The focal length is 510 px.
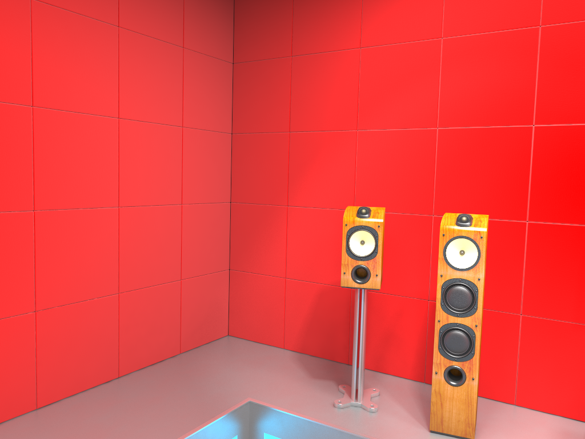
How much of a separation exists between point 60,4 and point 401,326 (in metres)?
2.55

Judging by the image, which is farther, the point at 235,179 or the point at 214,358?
the point at 235,179

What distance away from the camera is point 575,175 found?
8.31 feet

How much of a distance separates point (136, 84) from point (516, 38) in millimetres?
2099

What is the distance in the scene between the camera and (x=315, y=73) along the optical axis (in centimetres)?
329

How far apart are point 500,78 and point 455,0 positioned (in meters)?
0.52

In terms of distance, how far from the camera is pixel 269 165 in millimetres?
3520

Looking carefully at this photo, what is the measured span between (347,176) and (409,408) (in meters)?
1.40

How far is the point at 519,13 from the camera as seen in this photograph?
263 centimetres

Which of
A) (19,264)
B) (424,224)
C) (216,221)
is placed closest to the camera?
(19,264)

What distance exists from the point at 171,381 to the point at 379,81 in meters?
2.16

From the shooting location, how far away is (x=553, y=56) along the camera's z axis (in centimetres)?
255

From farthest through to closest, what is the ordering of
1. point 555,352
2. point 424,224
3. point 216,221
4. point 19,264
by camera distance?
point 216,221 > point 424,224 > point 555,352 > point 19,264

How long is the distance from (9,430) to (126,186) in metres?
1.35

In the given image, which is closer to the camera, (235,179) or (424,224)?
(424,224)

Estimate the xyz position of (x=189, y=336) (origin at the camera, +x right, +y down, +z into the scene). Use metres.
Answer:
(-0.70, 0.80, 3.45)

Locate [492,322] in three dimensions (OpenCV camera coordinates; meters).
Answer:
(1.10, 0.57, 2.79)

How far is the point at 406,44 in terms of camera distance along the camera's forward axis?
2956mm

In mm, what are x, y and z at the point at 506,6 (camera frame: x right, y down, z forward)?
(1123, -1120, 2659)

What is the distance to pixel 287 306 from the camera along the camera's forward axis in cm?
351

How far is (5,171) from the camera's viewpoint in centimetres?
234

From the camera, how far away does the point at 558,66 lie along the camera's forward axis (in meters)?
2.55

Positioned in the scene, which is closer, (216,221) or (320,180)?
(320,180)
